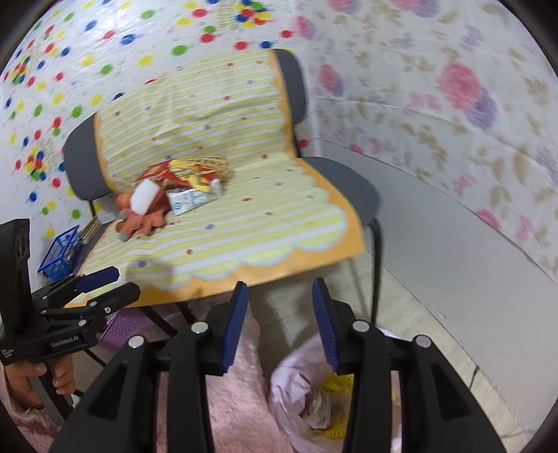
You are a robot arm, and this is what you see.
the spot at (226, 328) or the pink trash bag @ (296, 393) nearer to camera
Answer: the spot at (226, 328)
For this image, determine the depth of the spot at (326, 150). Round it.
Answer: I'd estimate 85 centimetres.
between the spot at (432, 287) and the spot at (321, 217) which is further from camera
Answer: The spot at (432, 287), by depth.
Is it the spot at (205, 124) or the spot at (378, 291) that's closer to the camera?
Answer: Going with the spot at (378, 291).
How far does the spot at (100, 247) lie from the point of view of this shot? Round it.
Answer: I'd estimate 39 centimetres.
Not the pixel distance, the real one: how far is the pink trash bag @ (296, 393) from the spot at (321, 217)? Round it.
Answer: Around 34 centimetres.
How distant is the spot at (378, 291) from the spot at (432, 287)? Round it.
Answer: Around 30 centimetres, point to point.
